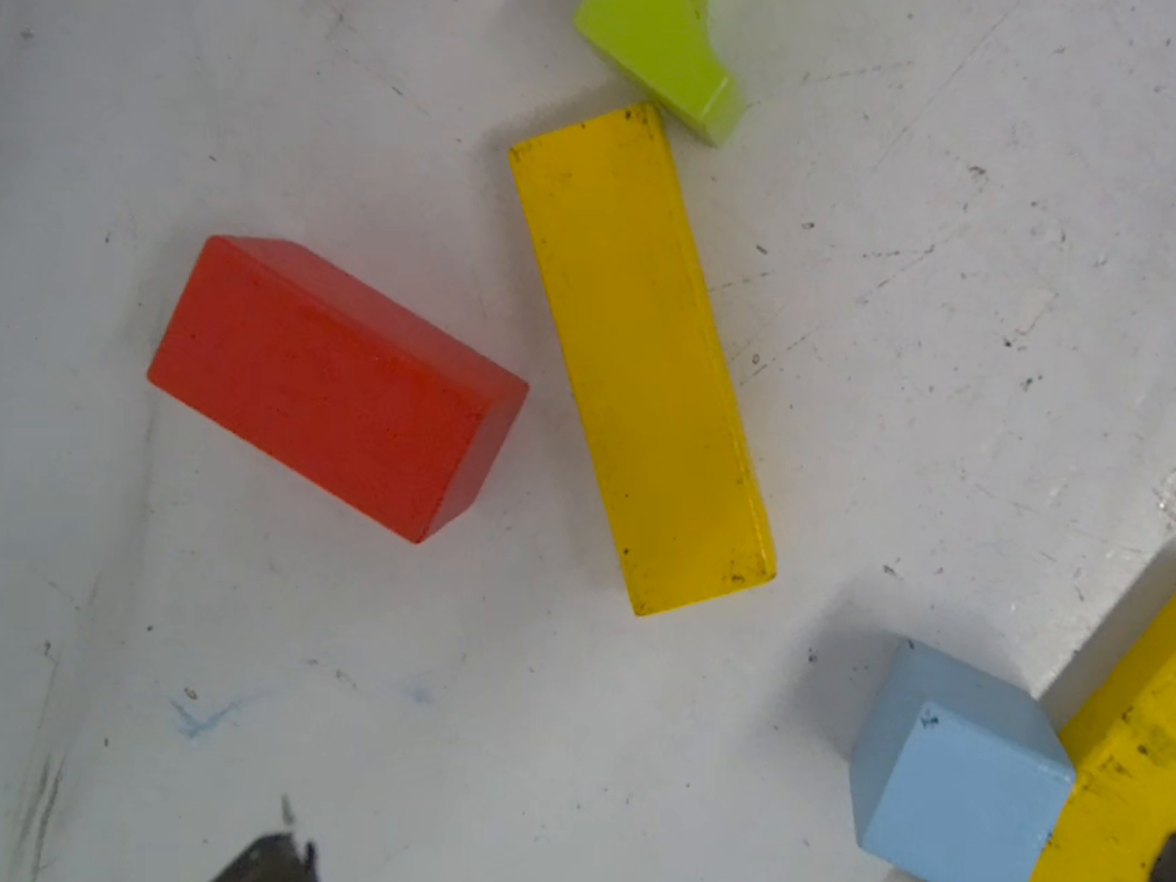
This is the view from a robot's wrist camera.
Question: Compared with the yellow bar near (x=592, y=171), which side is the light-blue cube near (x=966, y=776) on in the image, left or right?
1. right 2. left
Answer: 1

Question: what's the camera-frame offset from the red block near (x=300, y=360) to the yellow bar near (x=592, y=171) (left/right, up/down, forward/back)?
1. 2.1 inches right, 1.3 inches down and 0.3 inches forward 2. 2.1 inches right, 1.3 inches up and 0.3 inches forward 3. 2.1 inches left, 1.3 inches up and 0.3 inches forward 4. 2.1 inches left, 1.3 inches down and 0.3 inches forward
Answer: 2

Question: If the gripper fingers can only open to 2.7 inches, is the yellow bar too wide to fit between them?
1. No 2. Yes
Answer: 1

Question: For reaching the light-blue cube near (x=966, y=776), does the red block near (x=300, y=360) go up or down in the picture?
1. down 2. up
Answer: 1

